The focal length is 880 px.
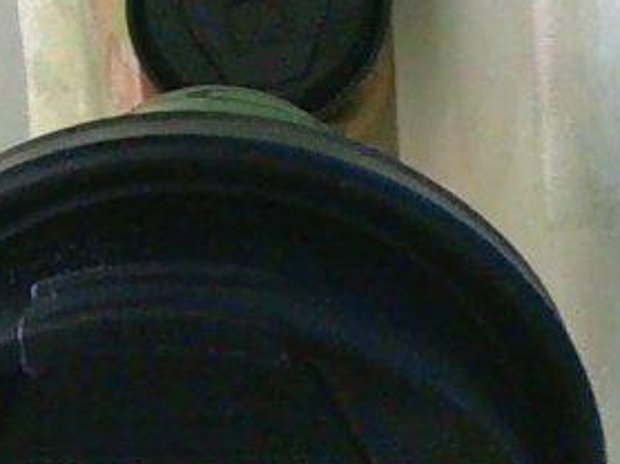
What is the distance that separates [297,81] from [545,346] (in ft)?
0.68

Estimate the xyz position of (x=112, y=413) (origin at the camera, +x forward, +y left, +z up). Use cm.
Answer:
(6.9, 1.6, -1.5)

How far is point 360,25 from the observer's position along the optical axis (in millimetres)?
286

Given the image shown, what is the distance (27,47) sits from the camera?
21.6cm

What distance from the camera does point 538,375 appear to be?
0.09 meters

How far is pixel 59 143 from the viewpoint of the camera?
3.17 inches

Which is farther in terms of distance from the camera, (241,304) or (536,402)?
(536,402)

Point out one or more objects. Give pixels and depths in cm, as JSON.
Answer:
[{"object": "black-lidded coffee cup", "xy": [206, 380], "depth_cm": 6.9}]

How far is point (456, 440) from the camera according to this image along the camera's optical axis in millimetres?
73

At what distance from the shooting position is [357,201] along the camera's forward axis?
3.23 inches

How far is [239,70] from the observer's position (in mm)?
284

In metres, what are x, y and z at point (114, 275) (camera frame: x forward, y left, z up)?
(0.069, 0.016, -0.004)

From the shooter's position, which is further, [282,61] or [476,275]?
[282,61]

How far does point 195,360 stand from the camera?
0.07 metres

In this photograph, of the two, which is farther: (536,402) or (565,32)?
(565,32)
